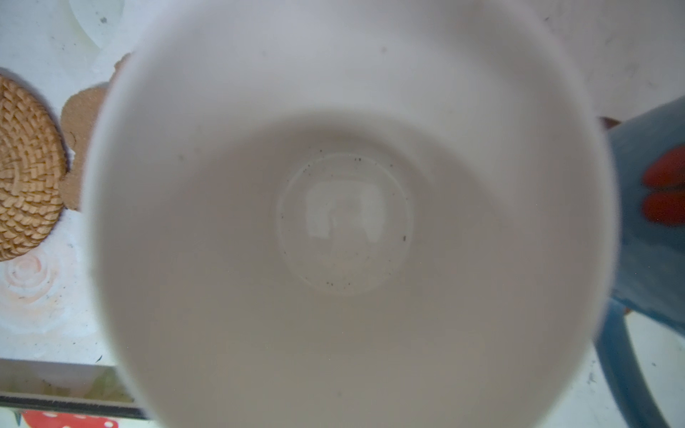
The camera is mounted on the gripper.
I want to know how far the spot at pixel (355, 180) is from the camera. [cm]
Answer:
about 12.6 centimeters
Report the depth value at the spot at pixel (128, 20). [cm]
Answer:
about 13.8 centimeters
Tell me if the spot at pixel (82, 137) is nearer to the camera than 9 centimeters. Answer yes or no.
Answer:
no
Depth to the spot at pixel (348, 392), please. [cm]
Answer:
about 6.9 centimeters
Tell me if the spot at pixel (314, 393) is beyond 20 centimeters from the camera. Answer yes or no.
Answer:
no
Distance, the spot at pixel (552, 34) to the spot at pixel (314, 393), in cm?
Answer:
about 19.9 centimeters
